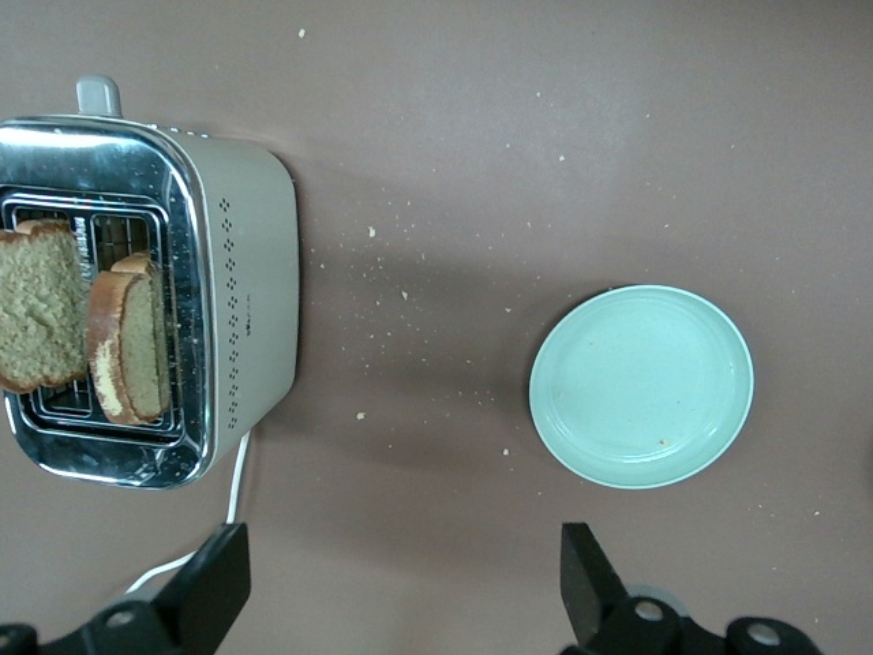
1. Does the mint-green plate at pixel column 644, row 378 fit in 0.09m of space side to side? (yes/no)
no
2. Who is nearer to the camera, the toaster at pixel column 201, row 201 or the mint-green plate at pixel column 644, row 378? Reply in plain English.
For the toaster at pixel column 201, row 201 versus the mint-green plate at pixel column 644, row 378, closer to the camera is the toaster.
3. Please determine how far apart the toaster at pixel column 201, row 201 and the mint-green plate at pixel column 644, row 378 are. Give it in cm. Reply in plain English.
The 3D distance between the toaster at pixel column 201, row 201 and the mint-green plate at pixel column 644, row 378 comes to 40.1cm.
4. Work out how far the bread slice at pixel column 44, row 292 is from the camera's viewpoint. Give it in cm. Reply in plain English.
In this image, the depth of the bread slice at pixel column 44, row 292 is roughly 33.4cm.
